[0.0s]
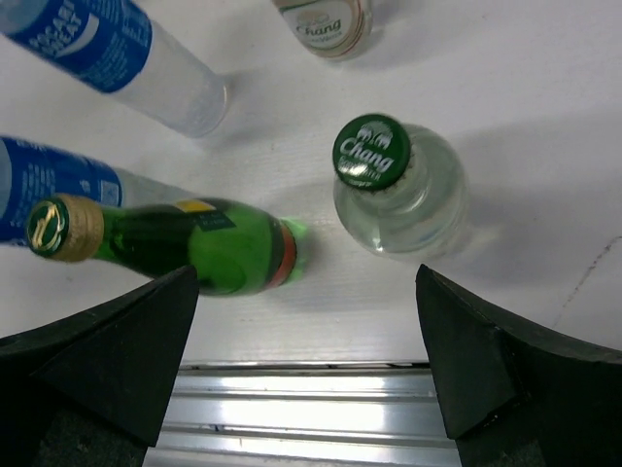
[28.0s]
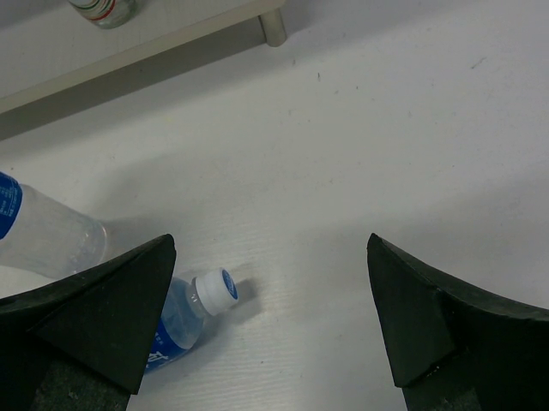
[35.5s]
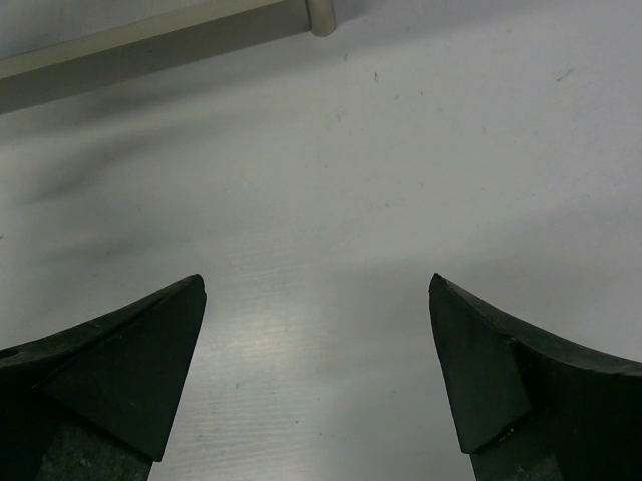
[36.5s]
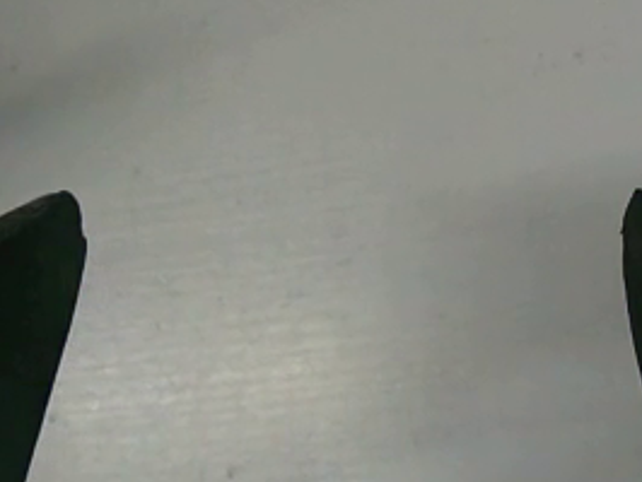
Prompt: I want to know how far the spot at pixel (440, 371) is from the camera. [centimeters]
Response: About 27.3 centimetres.

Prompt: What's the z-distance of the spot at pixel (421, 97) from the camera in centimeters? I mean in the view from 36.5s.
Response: 29.6 centimetres from the camera.

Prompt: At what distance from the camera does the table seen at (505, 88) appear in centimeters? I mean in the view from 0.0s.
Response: It's 27.0 centimetres away.

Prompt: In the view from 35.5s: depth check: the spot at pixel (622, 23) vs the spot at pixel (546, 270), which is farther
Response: the spot at pixel (622, 23)

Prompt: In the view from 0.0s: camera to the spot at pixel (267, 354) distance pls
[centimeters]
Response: The depth is 31.1 centimetres.

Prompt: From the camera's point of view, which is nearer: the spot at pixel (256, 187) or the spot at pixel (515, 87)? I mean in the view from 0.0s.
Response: Looks like the spot at pixel (515, 87).

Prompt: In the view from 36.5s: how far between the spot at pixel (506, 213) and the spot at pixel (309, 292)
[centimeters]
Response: Roughly 6.3 centimetres.

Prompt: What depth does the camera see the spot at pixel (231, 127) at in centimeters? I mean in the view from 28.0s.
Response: It's roughly 34.7 centimetres from the lens.

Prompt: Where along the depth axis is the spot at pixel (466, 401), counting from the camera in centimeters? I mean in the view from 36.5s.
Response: Depth: 26.9 centimetres.

